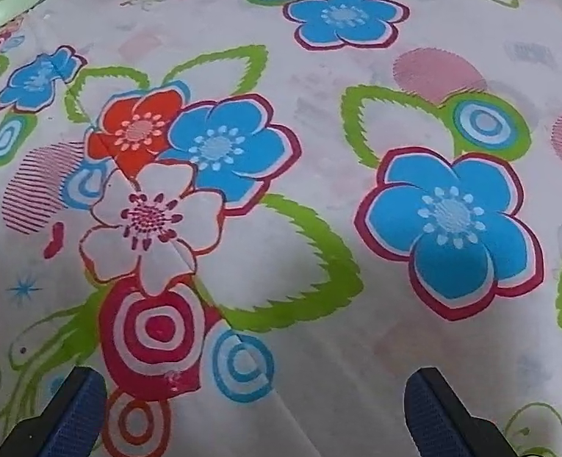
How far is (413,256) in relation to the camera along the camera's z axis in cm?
17.1

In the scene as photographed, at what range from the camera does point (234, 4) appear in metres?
0.306

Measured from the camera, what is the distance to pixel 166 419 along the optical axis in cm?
14.3

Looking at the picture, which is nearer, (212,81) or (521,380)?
(521,380)

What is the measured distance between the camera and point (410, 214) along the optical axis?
0.600 ft

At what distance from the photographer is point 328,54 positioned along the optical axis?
0.254m

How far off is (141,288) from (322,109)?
0.410ft

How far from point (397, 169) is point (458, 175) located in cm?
2.8

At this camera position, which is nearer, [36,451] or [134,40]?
[36,451]

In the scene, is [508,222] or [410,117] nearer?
[508,222]

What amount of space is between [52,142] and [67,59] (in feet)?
0.330

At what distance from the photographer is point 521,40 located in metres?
0.256

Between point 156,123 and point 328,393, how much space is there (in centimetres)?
16.6

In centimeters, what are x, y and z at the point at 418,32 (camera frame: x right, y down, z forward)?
(8.9, -12.6, 26.3)

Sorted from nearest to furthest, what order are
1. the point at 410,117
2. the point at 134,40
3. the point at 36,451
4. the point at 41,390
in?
1. the point at 36,451
2. the point at 41,390
3. the point at 410,117
4. the point at 134,40

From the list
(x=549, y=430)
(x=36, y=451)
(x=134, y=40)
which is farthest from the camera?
(x=134, y=40)

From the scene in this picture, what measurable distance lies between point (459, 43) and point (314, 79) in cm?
10.2

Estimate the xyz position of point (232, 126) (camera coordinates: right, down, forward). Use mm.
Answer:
(-24, -52, 225)

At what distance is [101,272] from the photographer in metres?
0.181

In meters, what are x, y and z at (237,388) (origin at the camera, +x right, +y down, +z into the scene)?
(-0.015, 0.055, 0.148)

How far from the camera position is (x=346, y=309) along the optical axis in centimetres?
16.1

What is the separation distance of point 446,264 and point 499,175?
0.058 meters

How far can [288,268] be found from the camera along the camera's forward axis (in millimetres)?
174
